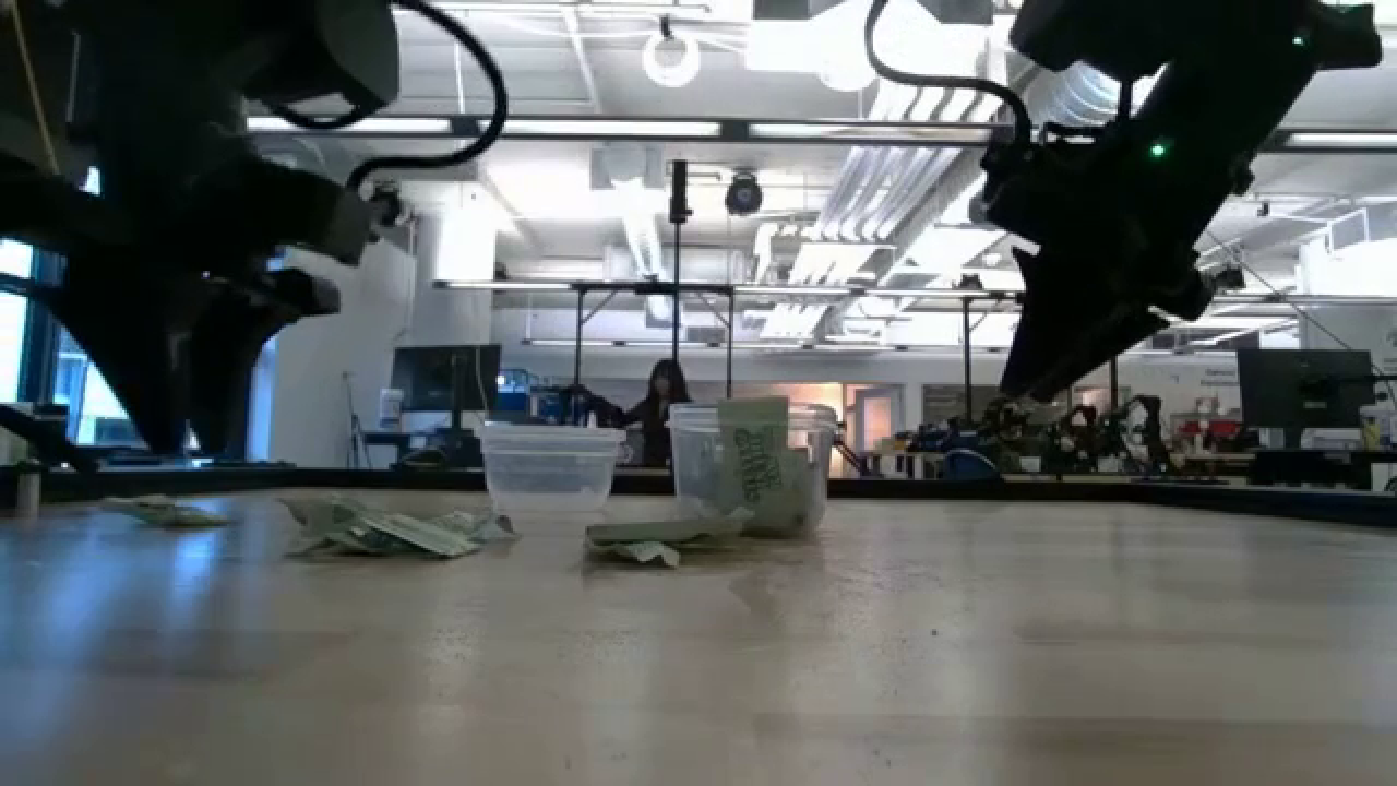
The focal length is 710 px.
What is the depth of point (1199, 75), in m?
0.326
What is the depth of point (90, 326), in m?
0.295
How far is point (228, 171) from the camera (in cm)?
30.9
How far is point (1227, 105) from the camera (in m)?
0.321
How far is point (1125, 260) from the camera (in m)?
0.304
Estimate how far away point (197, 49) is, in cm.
31.7
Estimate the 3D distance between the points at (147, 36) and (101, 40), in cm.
2.2
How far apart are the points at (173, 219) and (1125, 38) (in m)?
0.423
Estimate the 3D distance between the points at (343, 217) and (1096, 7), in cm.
34.3
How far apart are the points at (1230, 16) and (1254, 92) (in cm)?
3.6
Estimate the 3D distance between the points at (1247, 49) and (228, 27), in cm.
43.9
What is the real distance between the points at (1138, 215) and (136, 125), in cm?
45.4
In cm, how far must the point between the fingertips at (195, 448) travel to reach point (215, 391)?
3.2
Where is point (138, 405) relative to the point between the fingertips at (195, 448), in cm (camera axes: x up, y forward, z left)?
2.1, -2.5, 0.7
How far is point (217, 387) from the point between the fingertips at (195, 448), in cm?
3.4
